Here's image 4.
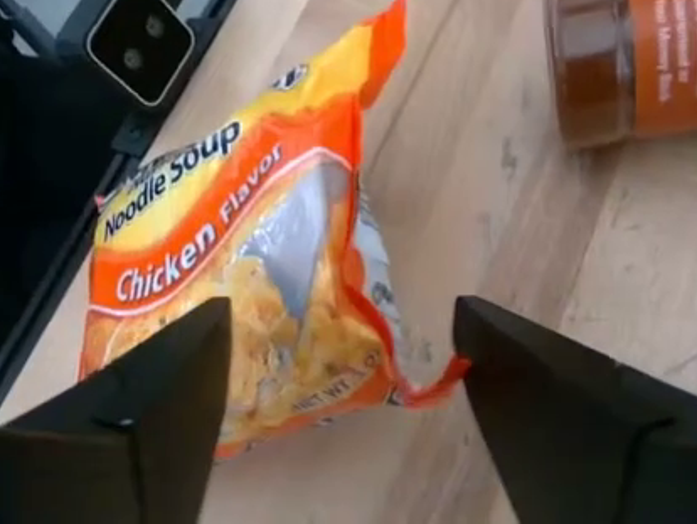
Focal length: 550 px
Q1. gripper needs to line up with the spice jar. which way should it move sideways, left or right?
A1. right

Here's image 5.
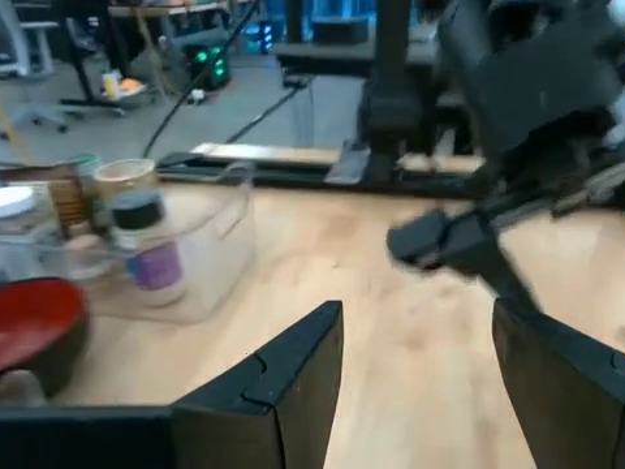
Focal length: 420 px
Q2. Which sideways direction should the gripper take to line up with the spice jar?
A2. left

